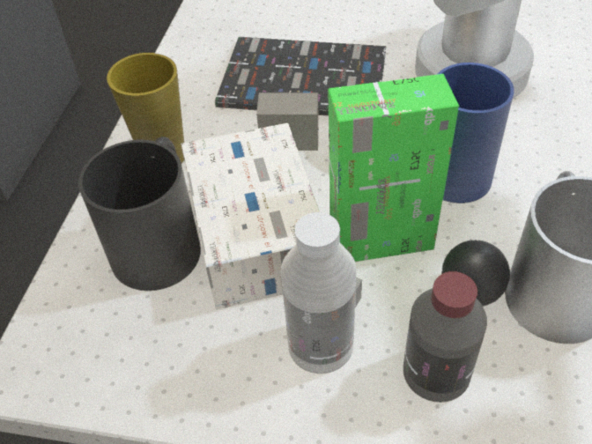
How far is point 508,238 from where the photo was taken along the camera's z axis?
2.107ft

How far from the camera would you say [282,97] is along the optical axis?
0.712 meters

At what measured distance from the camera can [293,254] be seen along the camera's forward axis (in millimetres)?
483

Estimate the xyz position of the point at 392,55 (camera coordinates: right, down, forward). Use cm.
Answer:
(11.7, -20.1, 83.4)

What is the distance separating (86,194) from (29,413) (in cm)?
17.9

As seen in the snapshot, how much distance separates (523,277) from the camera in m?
0.549

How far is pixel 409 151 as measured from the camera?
536 mm

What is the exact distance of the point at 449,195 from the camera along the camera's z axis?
668mm

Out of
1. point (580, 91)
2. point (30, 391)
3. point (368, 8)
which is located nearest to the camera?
point (30, 391)

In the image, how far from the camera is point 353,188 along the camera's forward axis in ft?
1.826

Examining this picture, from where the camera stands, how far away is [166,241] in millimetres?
581

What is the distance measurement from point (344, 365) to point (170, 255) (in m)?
0.174

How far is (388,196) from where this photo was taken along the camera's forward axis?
0.571 meters

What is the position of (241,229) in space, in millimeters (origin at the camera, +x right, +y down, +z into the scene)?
(-45, 6, 581)

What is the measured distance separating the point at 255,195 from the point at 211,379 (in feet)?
0.526

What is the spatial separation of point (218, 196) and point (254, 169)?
0.144ft

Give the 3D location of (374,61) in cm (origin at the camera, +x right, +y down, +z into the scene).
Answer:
(9.3, -18.9, 81.4)

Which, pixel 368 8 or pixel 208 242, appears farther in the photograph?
pixel 368 8

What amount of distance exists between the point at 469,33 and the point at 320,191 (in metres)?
0.234

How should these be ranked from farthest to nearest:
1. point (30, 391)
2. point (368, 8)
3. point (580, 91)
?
1. point (368, 8)
2. point (580, 91)
3. point (30, 391)

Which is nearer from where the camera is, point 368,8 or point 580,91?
point 580,91

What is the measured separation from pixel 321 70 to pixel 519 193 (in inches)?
10.71
